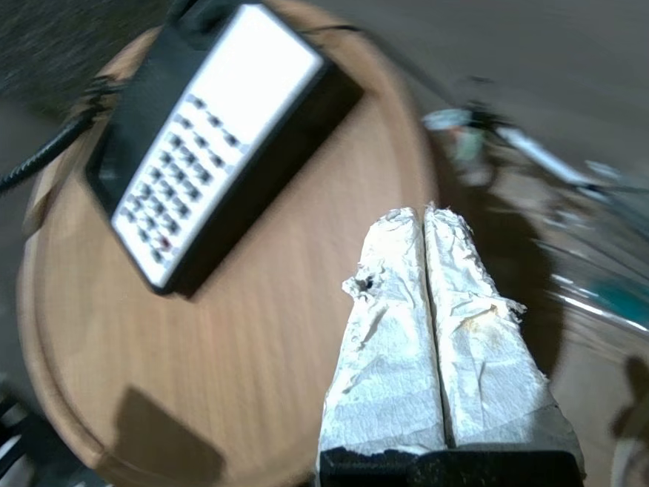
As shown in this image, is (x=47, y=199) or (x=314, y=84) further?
(x=47, y=199)

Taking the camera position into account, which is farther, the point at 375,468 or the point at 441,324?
the point at 441,324

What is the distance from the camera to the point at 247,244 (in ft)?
1.245

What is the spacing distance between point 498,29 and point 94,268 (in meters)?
0.425

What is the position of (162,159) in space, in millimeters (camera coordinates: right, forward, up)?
(-123, 381, 63)

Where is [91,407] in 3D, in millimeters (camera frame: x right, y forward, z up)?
(-201, 433, -142)

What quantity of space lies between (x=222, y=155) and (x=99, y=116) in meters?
0.198

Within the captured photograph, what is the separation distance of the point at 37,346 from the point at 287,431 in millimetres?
284

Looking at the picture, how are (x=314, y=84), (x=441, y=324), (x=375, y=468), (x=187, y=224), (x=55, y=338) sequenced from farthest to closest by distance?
(x=55, y=338), (x=187, y=224), (x=314, y=84), (x=441, y=324), (x=375, y=468)

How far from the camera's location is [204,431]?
0.368 m

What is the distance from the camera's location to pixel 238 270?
380mm

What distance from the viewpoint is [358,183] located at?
33.9cm

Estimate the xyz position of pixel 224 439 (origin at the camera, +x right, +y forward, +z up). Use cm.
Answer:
(-7.3, 35.6, -14.4)

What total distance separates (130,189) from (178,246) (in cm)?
7.6

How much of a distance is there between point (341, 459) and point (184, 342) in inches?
13.72

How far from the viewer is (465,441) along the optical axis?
68mm

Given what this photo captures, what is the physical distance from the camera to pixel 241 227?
14.27 inches

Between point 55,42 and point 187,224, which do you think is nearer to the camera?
point 187,224

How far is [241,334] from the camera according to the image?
367mm

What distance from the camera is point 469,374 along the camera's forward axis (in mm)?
77

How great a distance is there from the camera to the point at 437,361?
0.084m

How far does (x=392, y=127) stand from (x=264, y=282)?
14.8 centimetres

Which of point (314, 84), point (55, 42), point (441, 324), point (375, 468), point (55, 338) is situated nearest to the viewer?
point (375, 468)
